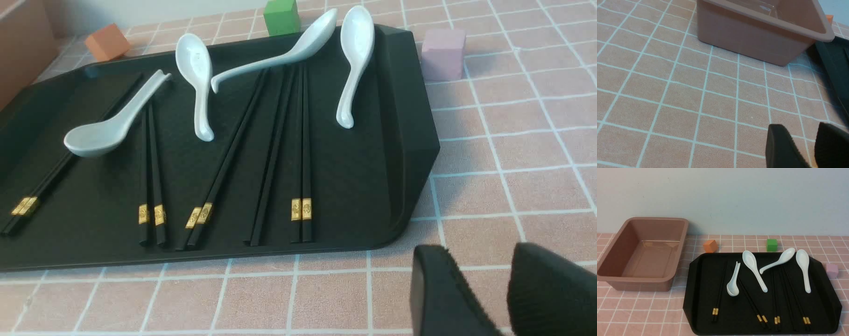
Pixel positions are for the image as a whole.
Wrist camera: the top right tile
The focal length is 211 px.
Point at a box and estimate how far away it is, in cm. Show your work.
Pixel: (755, 40)
Endpoints: (698, 33), (833, 33)
Span in pixels = 833 - 698 = 135 px
Actual span ≈ 20.7 cm
Depth = focal length · actual span / span in pixels = 211 · 20.7 / 135 = 32.4 cm
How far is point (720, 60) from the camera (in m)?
0.341
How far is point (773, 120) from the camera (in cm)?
28.6
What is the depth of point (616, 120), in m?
0.222
